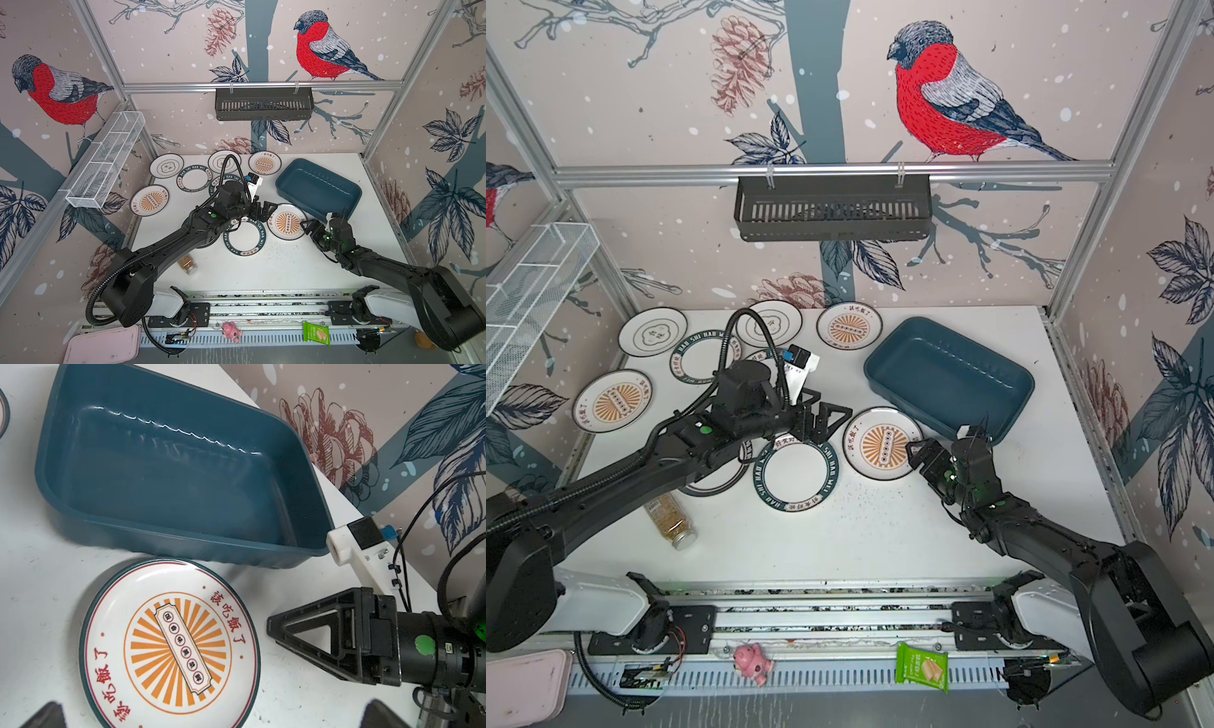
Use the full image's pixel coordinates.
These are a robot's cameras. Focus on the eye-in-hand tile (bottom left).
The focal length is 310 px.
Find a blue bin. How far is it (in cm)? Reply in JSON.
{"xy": [178, 544], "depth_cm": 33.1}
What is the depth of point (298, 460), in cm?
48.2
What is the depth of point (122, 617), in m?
0.309
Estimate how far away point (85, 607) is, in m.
0.302
